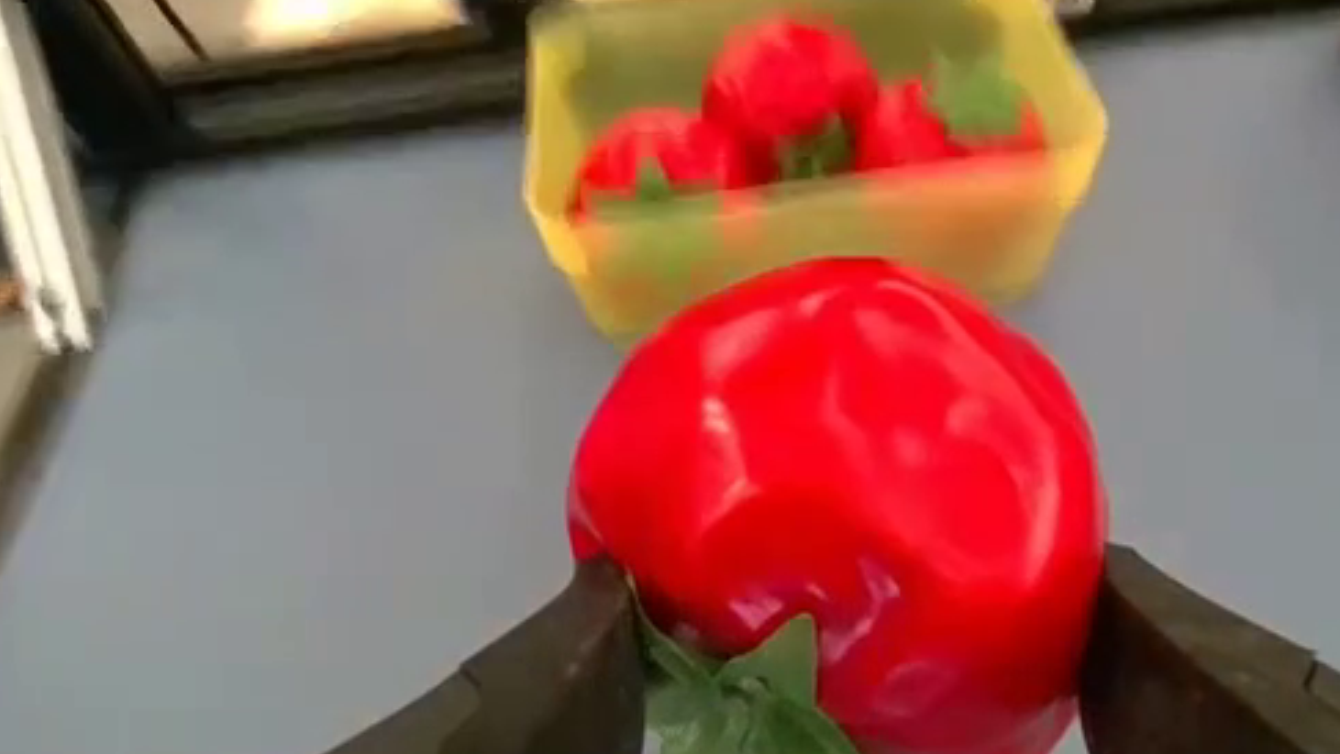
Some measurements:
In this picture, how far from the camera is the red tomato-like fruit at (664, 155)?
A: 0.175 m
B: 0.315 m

B

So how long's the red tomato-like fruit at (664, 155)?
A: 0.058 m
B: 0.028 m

A

